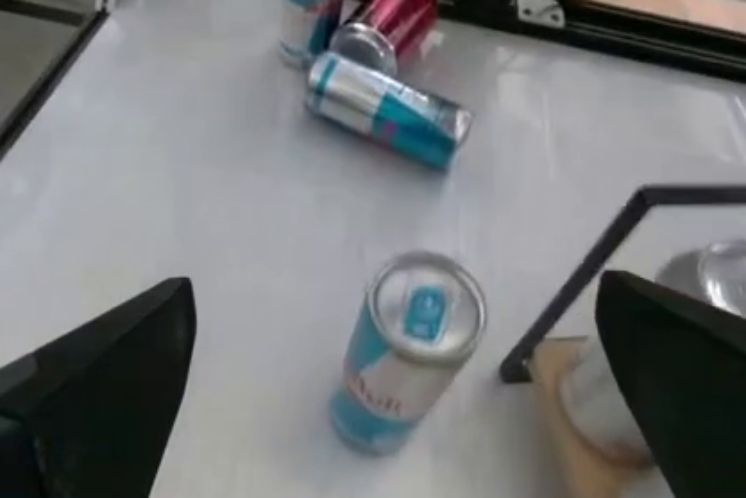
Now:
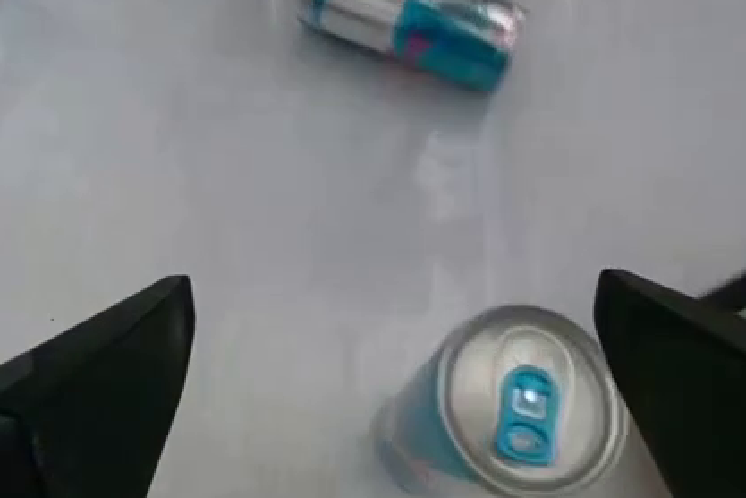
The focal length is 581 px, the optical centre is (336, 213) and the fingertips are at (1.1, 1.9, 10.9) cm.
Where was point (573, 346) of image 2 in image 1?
[455, 279]
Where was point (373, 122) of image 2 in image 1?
[352, 184]
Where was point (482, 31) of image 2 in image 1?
[438, 122]
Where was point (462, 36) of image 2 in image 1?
[423, 124]
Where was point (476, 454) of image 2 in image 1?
[394, 337]
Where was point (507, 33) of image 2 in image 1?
[456, 125]
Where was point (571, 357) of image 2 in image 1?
[454, 285]
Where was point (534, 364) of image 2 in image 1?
[432, 289]
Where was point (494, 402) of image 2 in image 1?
[405, 308]
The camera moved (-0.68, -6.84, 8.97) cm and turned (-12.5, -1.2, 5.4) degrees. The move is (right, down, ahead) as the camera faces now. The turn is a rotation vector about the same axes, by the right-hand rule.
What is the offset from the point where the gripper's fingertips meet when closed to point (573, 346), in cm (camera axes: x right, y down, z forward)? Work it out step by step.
Match in image 1: (455, 279)
Lens distortion: small
With the camera's turn undone = (455, 279) rotated by (12.5, 1.2, -5.4) degrees = (468, 140)
Parallax in y = 140 − 346 = -206 px
Pixels from centre = 140 − 213 = -73 px
Depth = (focal length × move down − pixels from centre × move ahead) / parallax = (581 × (-6.84) − (-73) × 8.97) / (-206) = (-3974.04 − (-654.81)) / (-206) = -3319.23 / (-206) = 16.1 cm
Right of the camera = (x − centre x) × depth / focal length = (573 − 336) × 16.1 / 581 = 6.6 cm
Down from the camera = (y − centre y) × depth / focal length = (346 − 213) × 16.1 / 581 = 3.7 cm
Offset = (right, down, depth) − fingertips = (6.6, 3.7, 16.1) − (1.1, 1.9, 10.9) = (5.5, 1.8, 5.2) cm
Between the fingers? no
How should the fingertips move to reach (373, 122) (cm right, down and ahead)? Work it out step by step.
Match in image 1: (352, 184)
Lens distortion: small
With the camera's turn undone = (352, 184) rotated by (12.5, 1.2, -5.4) degrees = (356, 51)
Parallax in y = 51 − 122 = -71 px
Pixels from centre = 51 − 213 = -162 px
Depth = (focal length × move down − pixels from centre × move ahead) / parallax = (581 × (-6.84) − (-162) × 8.97) / (-71) = (-3974.04 − (-1453.14)) / (-71) = -2520.9 / (-71) = 35.5 cm
Right of the camera = (x − centre x) × depth / focal length = (373 − 336) × 35.5 / 581 = 2.3 cm
Down from the camera = (y − centre y) × depth / focal length = (122 − 213) × 35.5 / 581 = -5.6 cm
Offset = (right, down, depth) − fingertips = (2.3, -5.6, 35.5) − (1.1, 1.9, 10.9) = (1.2, -7.5, 24.6) cm
Between the fingers? no
